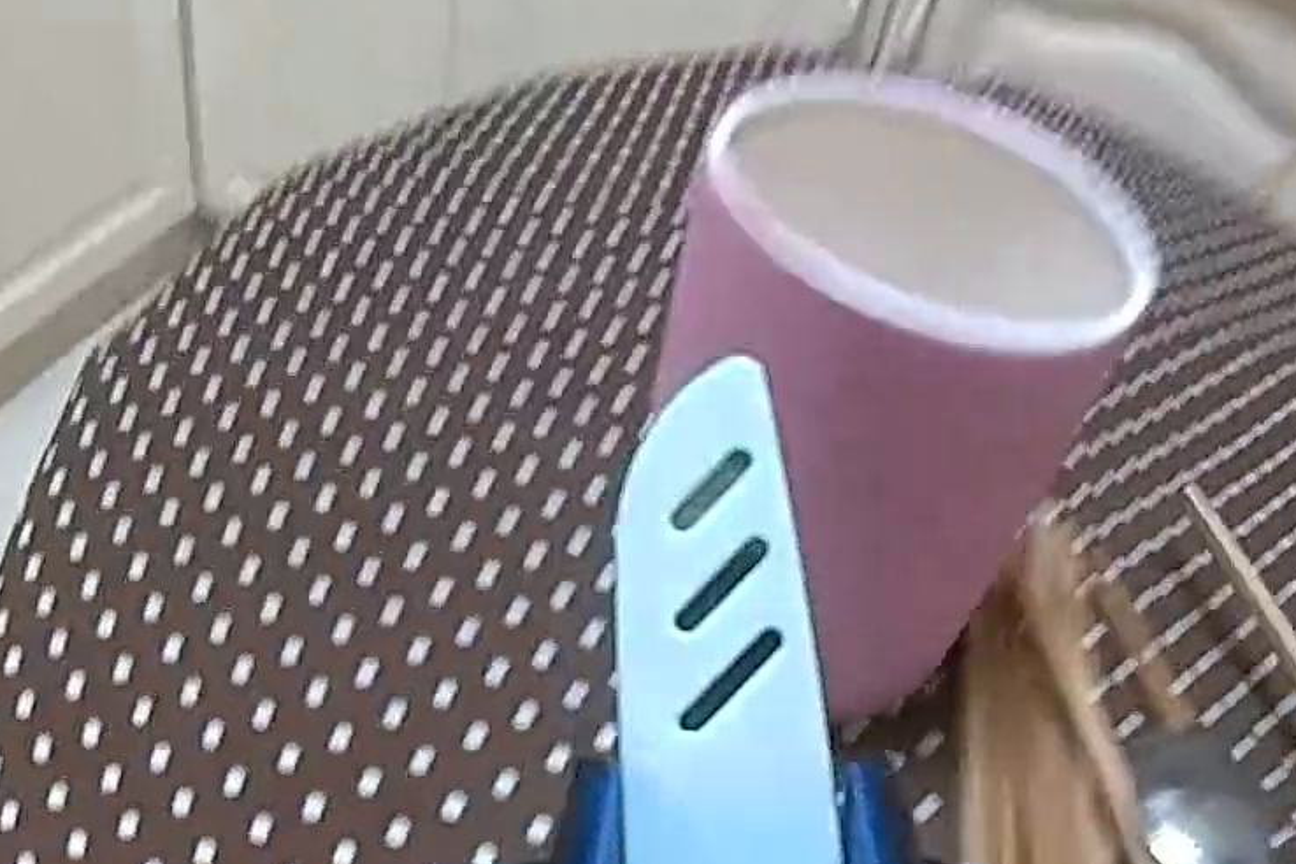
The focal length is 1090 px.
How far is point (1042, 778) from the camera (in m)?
0.23
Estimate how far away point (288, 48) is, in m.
1.03
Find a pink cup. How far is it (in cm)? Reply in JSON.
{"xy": [894, 383], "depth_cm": 16.0}
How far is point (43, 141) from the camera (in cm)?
96.0
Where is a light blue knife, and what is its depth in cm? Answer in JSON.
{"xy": [727, 752], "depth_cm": 12.0}
